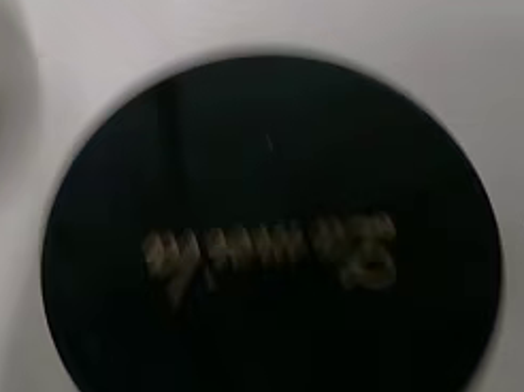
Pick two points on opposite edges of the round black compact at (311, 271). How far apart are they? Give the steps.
Real span ≈ 4.9 cm
Edge pixels: (43, 271), (501, 271)
Span in the image = 501 − 43 = 458 px
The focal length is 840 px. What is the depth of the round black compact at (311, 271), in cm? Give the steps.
Distance from the camera = focal length × real span ÷ span in the image = 840 × 4.9 ÷ 458 = 9.0 cm
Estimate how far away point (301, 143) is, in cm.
9.3
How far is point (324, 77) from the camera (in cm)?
9.6
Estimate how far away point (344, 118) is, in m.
0.094
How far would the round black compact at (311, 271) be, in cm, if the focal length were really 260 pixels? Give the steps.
Distance from the camera = focal length × real span ÷ span in the image = 260 × 4.9 ÷ 458 = 2.8 cm
